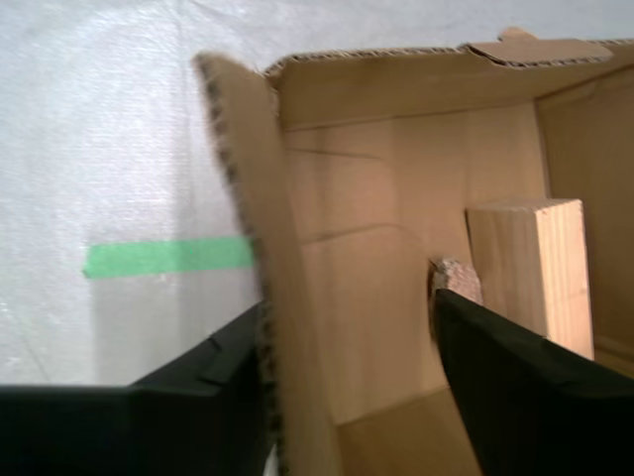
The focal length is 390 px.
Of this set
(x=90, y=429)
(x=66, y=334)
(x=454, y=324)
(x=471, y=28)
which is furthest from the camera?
(x=471, y=28)

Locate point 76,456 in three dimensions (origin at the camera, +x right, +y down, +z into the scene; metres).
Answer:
(-0.024, 0.020, 0.036)

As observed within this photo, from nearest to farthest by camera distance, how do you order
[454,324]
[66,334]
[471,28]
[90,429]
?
[90,429] < [454,324] < [66,334] < [471,28]

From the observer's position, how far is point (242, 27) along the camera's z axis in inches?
9.10

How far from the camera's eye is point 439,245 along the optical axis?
26.9cm

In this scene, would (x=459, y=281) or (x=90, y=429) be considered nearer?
(x=90, y=429)

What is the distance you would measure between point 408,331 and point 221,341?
211 millimetres

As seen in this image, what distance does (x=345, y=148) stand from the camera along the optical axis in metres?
0.246

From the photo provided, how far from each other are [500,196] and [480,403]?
23.4cm

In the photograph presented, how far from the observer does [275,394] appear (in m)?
0.080

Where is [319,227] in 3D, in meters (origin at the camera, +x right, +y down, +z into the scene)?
(-0.004, -0.009, 0.242)

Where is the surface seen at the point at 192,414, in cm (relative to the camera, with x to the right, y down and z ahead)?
(-1.5, 2.0, 4.5)

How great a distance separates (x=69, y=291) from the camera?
0.207 metres

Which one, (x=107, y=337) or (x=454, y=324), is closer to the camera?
(x=454, y=324)

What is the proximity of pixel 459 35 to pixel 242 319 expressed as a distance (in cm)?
27.8

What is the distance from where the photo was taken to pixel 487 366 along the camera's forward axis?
7.6 cm

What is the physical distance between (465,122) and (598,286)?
150 millimetres

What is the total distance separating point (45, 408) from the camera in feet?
0.113

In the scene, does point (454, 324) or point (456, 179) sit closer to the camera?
point (454, 324)

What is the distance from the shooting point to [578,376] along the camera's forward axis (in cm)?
6.0

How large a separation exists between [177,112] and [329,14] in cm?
11.5

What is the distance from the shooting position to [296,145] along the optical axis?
0.773 feet

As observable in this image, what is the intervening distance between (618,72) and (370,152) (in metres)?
0.154
